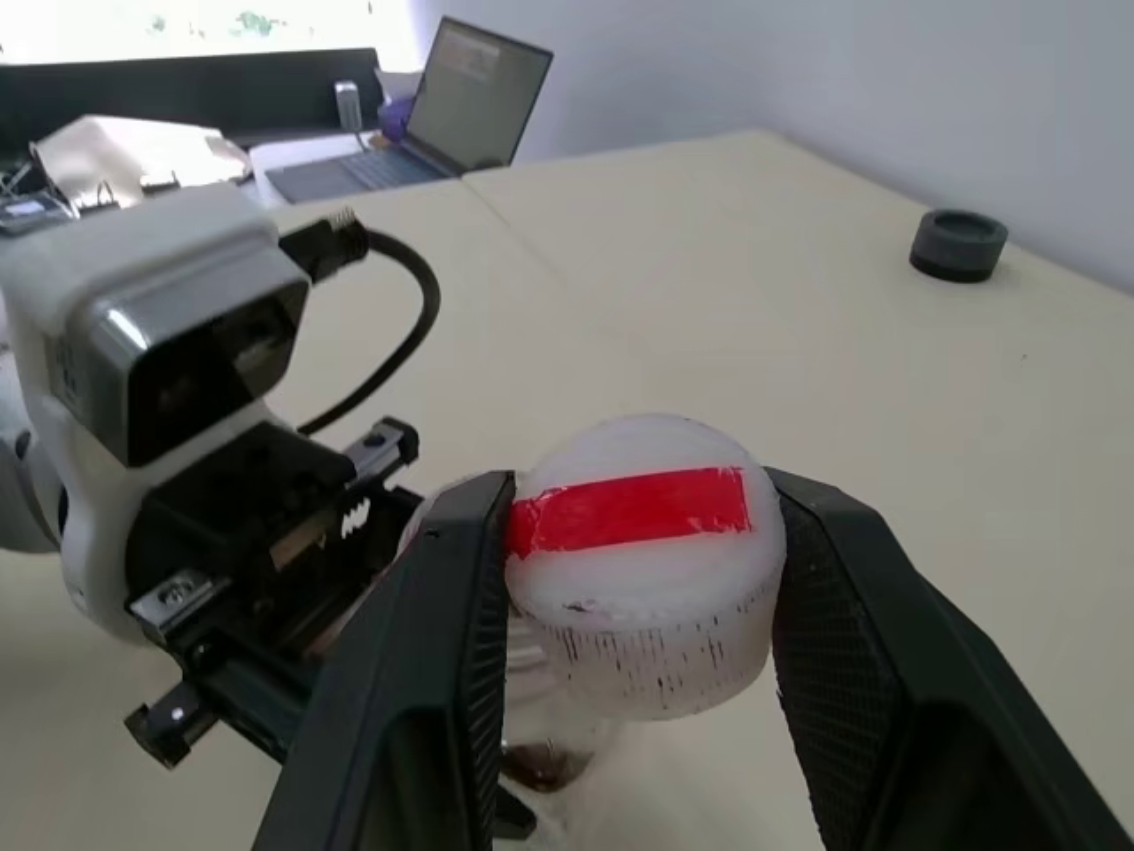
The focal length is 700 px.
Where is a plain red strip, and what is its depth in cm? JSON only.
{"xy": [679, 504], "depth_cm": 8.2}
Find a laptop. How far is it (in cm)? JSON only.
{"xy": [482, 78], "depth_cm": 94.5}
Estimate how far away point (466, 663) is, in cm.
6.1
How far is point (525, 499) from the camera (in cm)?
8.9
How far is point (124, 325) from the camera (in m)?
0.12
